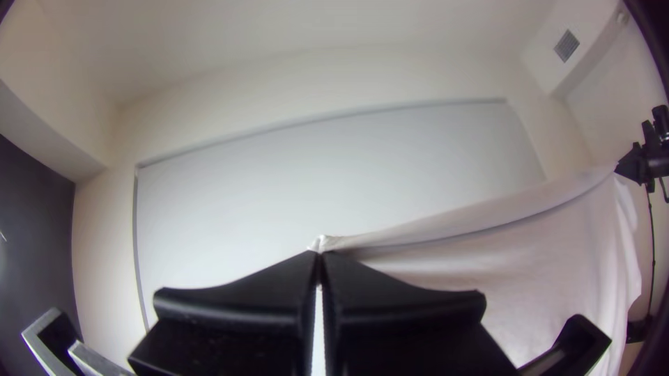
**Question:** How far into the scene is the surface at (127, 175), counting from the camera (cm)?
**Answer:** 81.9 centimetres

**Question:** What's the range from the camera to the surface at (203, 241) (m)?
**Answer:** 0.718 metres

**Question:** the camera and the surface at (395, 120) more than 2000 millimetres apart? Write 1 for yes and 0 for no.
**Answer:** 0

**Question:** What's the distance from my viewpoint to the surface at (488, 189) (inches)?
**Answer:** 26.5 inches

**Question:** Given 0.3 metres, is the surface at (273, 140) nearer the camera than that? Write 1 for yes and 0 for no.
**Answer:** 0

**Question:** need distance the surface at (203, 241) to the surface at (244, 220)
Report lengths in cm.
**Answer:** 16.2 centimetres

